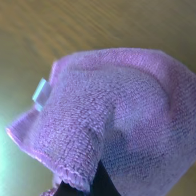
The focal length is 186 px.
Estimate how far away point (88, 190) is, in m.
0.063
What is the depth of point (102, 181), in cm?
6.8
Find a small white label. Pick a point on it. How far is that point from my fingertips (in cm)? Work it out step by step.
Where the fingertips would meet: pixel (83, 170), depth ≈ 9.5 cm
Small white label: pixel (40, 94), depth ≈ 24.3 cm
Ahead = object depth - fingertip depth = 24.3 - 9.5 = 14.8 cm
Right of the fingertips ≈ -5.6 cm
Down from the fingertips ≈ -4.5 cm
Distance = √(ahead² + right² + down²) = √(14.8² + (-5.6)² + (-4.5)²) = 16.5 cm
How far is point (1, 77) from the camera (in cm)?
25.0
